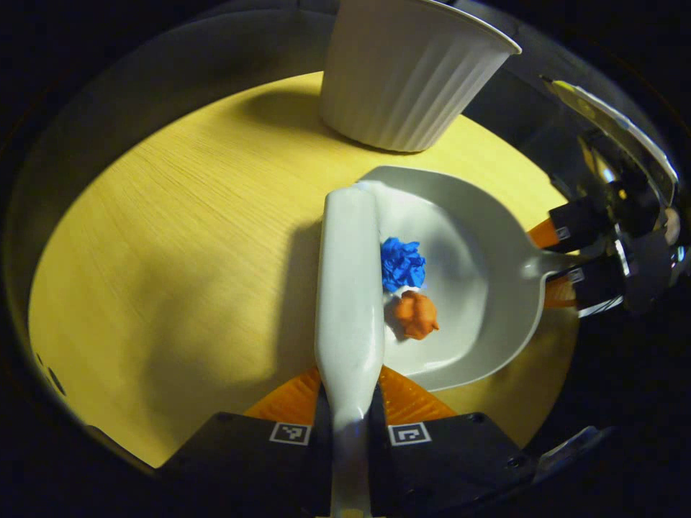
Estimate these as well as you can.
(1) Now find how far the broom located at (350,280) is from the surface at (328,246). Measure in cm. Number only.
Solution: 2.7
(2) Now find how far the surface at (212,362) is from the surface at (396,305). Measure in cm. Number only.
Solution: 16.6
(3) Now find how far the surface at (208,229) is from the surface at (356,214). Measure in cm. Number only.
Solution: 14.7
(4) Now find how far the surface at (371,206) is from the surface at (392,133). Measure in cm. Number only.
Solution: 15.8
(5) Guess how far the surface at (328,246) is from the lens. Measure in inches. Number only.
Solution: 5.2
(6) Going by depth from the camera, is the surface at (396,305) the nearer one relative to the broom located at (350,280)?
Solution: No
